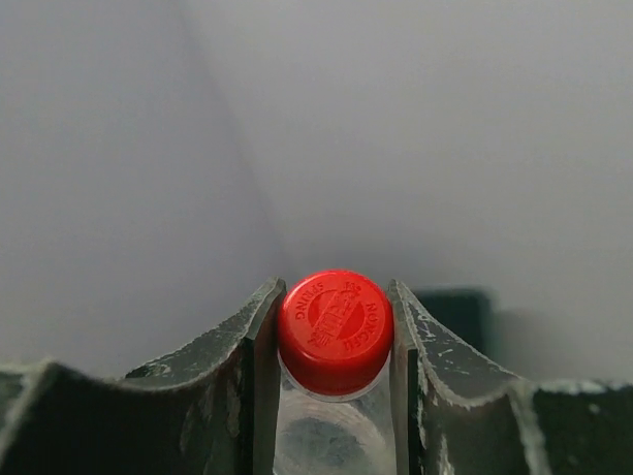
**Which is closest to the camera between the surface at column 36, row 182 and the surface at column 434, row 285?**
surface at column 36, row 182

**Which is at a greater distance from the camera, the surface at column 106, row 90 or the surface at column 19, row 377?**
surface at column 106, row 90

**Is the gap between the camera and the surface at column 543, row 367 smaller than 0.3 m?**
Nope

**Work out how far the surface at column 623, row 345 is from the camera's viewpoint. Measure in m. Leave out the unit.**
0.519

